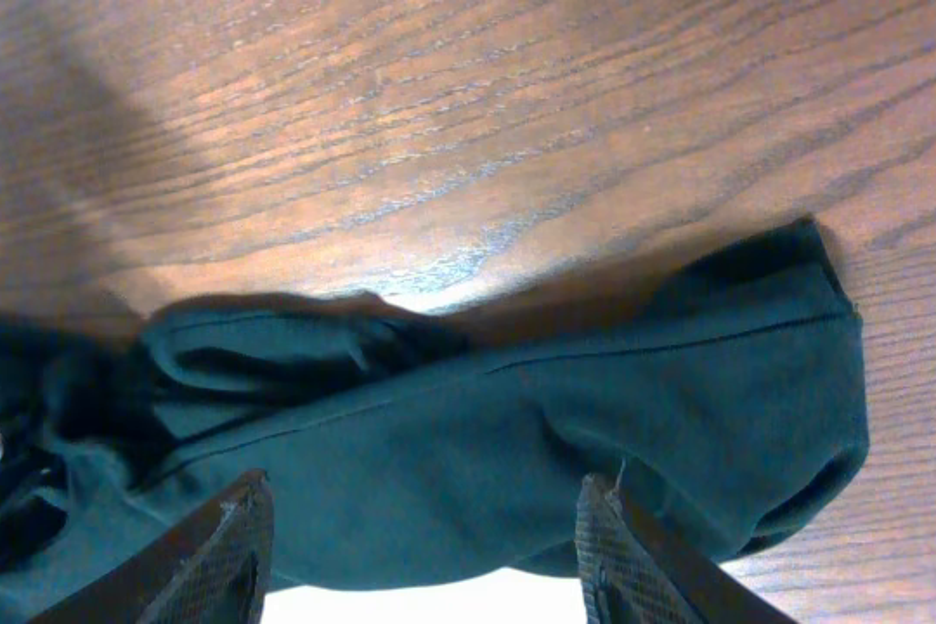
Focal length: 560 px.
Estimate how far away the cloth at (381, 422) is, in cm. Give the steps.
Actual span: about 35.4 cm
Edge pixels: (38, 437), (864, 403)
Span in pixels = sqrt((864 - 38)^2 + (437 - 403)^2) = 827 px
Distance = focal length * actual span / span in pixels = 560 * 35.4 / 827 = 24.0 cm
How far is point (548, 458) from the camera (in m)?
0.236
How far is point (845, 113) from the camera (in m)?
0.194
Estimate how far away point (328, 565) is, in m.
0.269
